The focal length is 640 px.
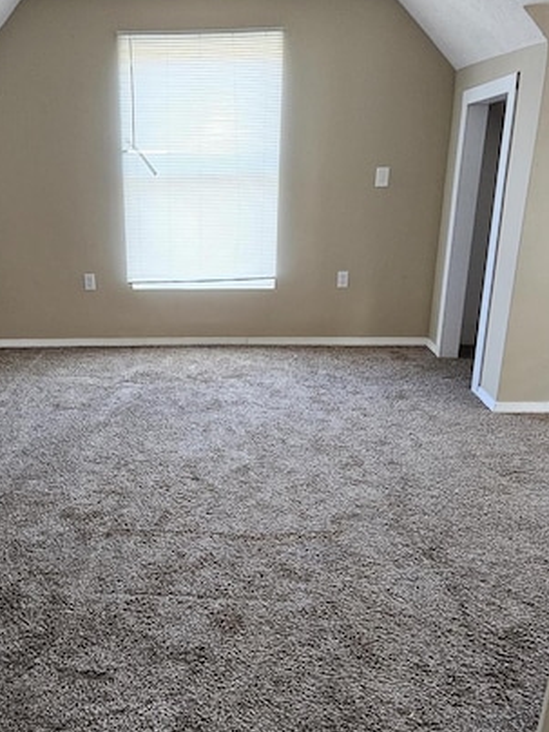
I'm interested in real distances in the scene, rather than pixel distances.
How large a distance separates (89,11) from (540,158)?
288 centimetres

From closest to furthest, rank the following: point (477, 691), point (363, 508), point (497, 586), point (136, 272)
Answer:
point (477, 691)
point (497, 586)
point (363, 508)
point (136, 272)

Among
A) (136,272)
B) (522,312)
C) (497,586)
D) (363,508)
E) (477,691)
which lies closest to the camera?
(477,691)

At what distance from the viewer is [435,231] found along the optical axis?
4.70 m

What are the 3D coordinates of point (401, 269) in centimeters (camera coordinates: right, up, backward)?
(86, 69, -475)

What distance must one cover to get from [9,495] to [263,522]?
43.6 inches

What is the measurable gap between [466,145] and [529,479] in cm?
230

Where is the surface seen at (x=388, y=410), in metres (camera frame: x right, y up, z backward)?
(0.61, -0.26, -3.74)

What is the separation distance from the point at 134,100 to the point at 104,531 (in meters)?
3.04

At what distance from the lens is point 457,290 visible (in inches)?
182

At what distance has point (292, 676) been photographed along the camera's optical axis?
1779 mm

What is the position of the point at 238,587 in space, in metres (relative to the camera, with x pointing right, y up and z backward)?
(-0.14, -0.75, -2.14)

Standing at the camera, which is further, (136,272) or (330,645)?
(136,272)

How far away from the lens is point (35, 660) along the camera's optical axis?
5.72ft

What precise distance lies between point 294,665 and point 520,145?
2889 millimetres

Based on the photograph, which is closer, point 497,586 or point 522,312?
point 497,586

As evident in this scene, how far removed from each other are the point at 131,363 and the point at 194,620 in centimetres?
266

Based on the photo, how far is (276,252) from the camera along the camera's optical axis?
462 cm

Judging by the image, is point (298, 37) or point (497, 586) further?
point (298, 37)

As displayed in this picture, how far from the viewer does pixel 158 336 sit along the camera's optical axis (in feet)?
15.6

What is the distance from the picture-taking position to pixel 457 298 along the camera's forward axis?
15.2ft

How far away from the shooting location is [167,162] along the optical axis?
4.35m

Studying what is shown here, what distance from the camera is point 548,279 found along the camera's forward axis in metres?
3.64
